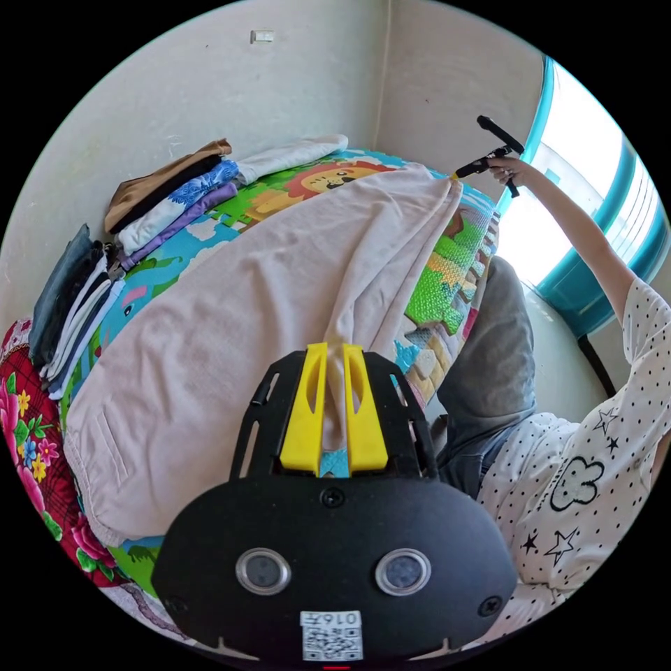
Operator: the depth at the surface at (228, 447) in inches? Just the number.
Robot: 7.0
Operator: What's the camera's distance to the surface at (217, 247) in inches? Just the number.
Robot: 13.6
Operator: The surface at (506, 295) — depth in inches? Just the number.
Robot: 13.5
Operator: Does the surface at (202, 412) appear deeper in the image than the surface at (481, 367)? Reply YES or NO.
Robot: NO
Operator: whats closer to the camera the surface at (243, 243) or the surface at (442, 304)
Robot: surface at (442, 304)
